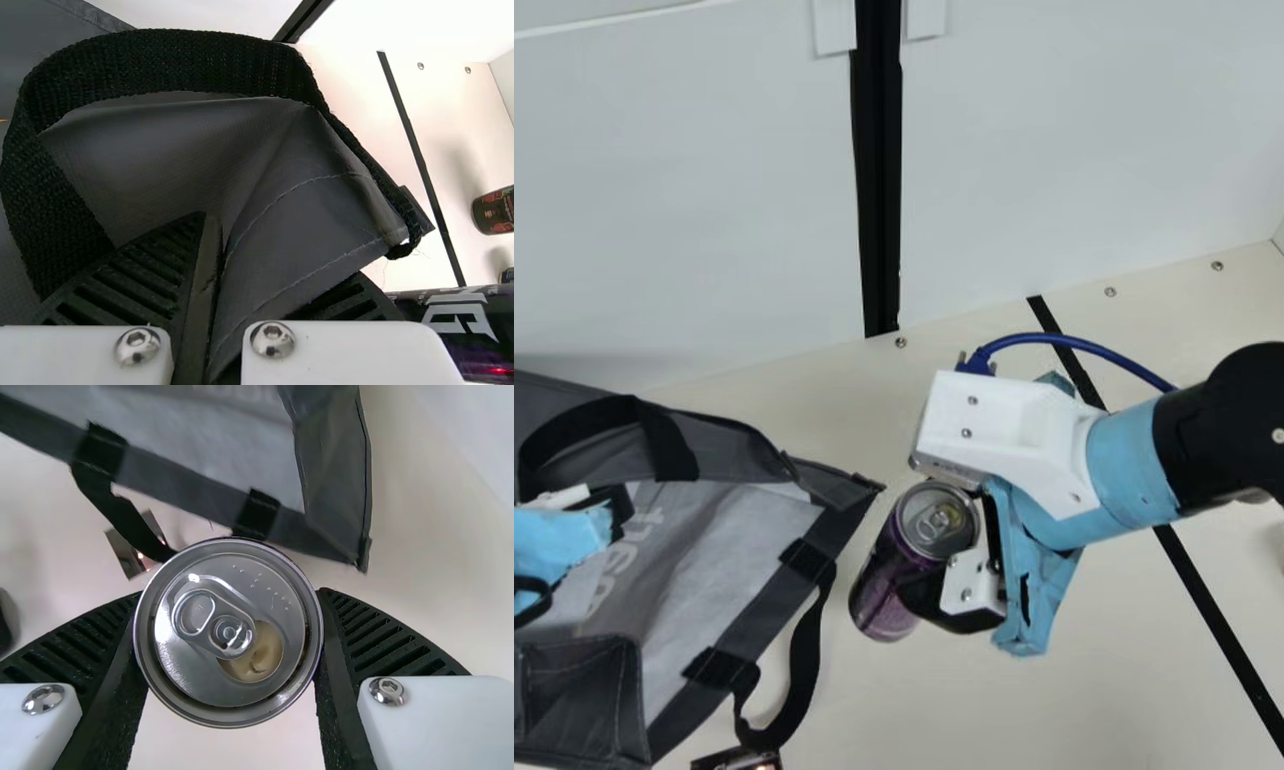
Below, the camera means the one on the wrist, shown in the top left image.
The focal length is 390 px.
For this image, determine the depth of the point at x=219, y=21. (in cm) Roughly 43.2cm from the viewpoint.
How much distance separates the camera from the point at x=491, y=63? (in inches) The depth is 29.4in.
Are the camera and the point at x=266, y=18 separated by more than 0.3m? Yep
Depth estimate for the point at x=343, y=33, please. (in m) Maybe 0.522m.
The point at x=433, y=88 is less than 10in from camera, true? Nope
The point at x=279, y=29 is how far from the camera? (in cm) That's 47.5cm.
